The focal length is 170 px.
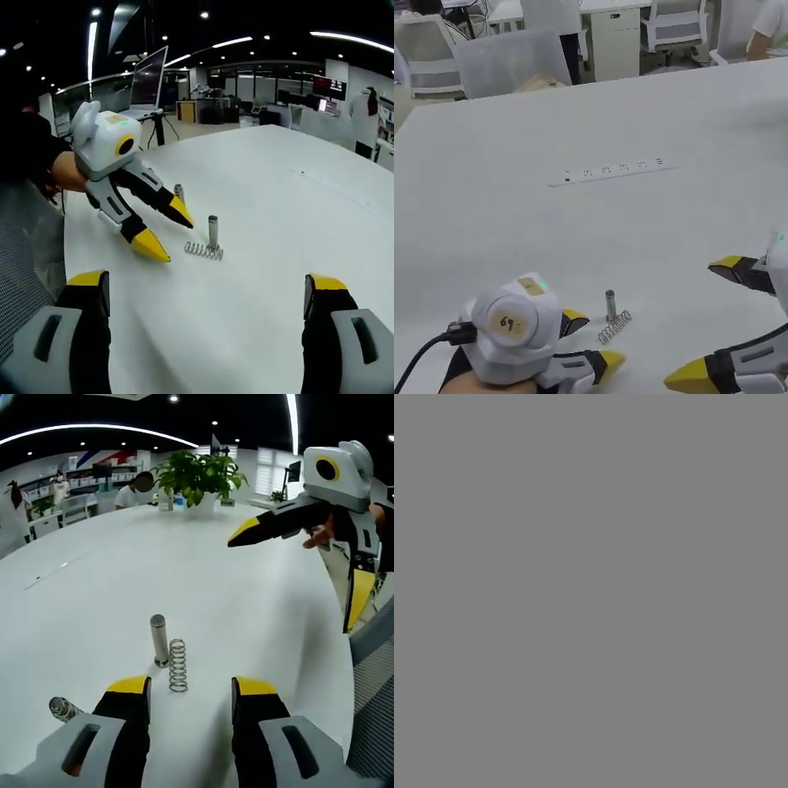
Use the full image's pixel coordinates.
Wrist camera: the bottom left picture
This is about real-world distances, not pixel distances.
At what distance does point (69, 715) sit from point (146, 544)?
1.362 ft

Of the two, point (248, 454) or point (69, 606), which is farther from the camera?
point (248, 454)

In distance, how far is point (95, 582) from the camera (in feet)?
0.880

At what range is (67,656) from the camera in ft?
0.470

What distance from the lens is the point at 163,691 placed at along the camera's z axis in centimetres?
13.2

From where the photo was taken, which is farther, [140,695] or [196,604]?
[196,604]

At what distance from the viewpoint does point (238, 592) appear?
0.866 feet

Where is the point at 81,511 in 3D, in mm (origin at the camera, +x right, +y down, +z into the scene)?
(-1928, -1373, 2228)

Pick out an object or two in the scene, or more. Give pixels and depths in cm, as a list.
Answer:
- pin (159, 640): 13.4 cm

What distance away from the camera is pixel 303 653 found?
16.9 cm

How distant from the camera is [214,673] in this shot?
15.1 centimetres

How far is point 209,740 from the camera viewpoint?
97 mm

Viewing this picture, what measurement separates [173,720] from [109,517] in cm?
97.8

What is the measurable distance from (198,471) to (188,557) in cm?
44.5

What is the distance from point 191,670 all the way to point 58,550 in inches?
21.78

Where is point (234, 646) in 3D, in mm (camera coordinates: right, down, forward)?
(41, 60, 179)

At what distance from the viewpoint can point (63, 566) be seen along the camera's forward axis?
0.323 m

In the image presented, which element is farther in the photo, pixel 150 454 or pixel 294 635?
pixel 150 454
